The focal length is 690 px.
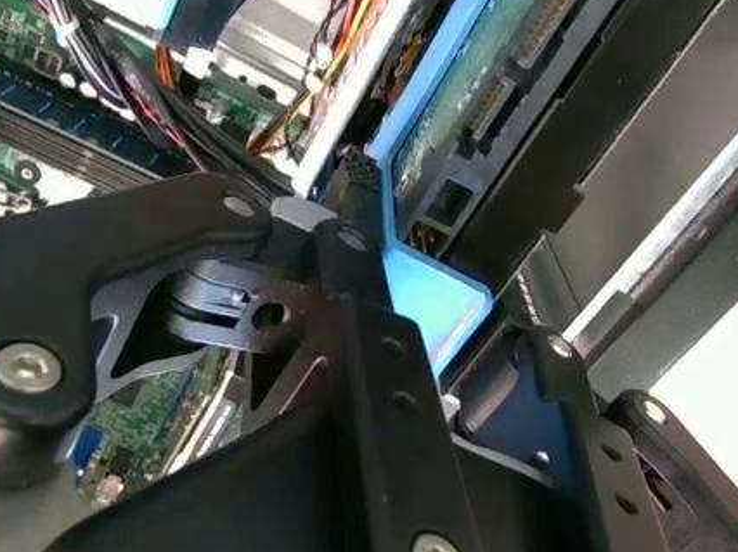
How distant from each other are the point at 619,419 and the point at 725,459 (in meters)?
0.380

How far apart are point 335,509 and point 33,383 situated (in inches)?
1.27

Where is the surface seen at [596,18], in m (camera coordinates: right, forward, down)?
(0.041, 0.124, -0.047)

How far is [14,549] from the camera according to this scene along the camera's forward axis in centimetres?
6.2

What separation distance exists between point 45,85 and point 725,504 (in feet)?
0.947

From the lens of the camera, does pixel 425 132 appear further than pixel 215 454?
Yes

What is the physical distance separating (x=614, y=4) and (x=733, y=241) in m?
0.065

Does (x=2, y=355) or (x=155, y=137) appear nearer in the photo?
(x=2, y=355)

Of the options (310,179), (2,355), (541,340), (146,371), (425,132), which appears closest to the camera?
(2,355)

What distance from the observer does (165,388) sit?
0.383m

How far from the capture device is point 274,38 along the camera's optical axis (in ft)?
0.982

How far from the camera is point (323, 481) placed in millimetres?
73

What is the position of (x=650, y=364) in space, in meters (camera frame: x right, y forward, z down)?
(0.071, 0.174, 0.022)

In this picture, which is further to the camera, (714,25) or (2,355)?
(714,25)

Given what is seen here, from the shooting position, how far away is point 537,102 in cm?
13.1

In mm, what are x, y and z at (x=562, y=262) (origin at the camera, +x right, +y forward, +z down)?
(68, 244, -5)

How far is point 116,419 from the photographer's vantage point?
15.59 inches

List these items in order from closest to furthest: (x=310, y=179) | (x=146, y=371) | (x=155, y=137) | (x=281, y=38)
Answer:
(x=146, y=371) → (x=310, y=179) → (x=155, y=137) → (x=281, y=38)

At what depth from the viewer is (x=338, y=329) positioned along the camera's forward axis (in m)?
0.089

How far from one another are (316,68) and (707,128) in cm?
12.4

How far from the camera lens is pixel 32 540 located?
6.3 centimetres

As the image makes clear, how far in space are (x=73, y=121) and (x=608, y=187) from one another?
0.214 meters

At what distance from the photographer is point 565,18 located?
0.411 feet
